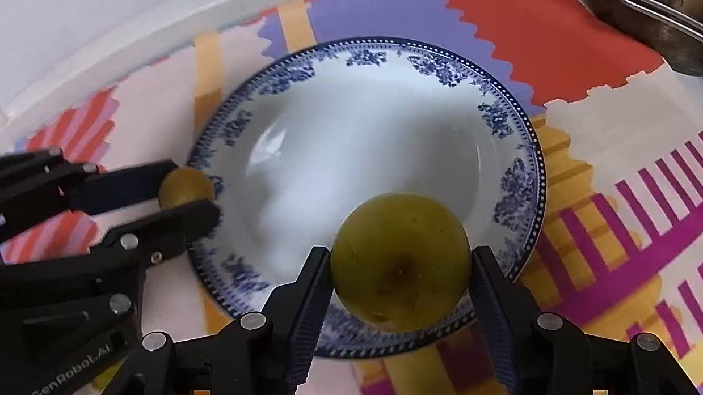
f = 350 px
Can the hand, opened 2 cm, get around the big yellow-green fruit at (400, 263)?
No.
what depth is the patterned cloth at (658, 237) at
17.0 cm.
How far off is the plate at (343, 122) from whoever took this picture?
22.4 cm.
